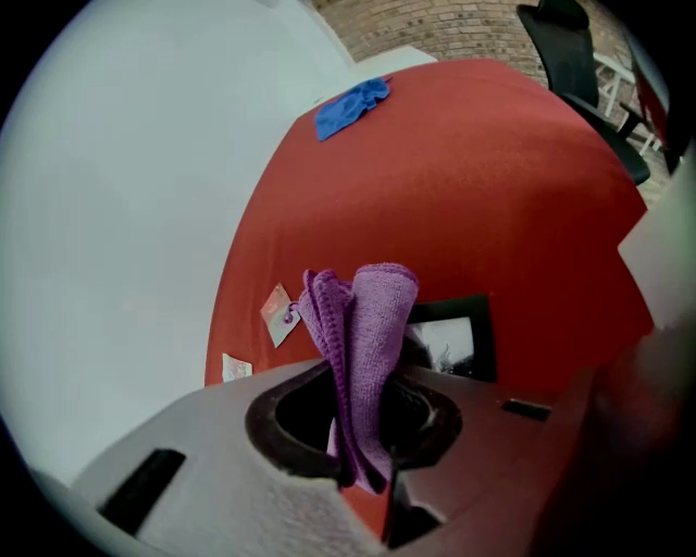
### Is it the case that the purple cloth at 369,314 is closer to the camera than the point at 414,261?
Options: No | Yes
Yes

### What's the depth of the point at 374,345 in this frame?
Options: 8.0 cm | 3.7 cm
8.0 cm

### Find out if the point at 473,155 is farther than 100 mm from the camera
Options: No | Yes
Yes

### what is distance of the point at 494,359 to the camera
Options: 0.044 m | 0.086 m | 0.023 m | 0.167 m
0.086 m

